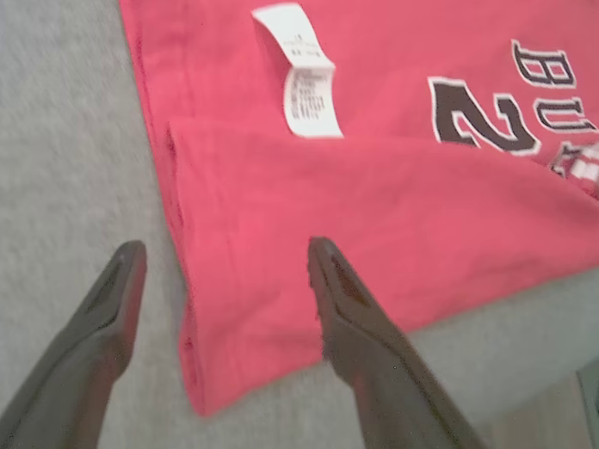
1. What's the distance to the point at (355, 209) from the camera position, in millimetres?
187 millimetres
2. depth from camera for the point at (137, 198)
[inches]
5.5 inches
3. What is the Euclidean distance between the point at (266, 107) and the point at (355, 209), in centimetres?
5.8 centimetres
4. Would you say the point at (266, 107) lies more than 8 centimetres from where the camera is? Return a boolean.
true
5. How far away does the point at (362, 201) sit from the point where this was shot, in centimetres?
18.9 centimetres
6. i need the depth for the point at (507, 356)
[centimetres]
26.1 centimetres
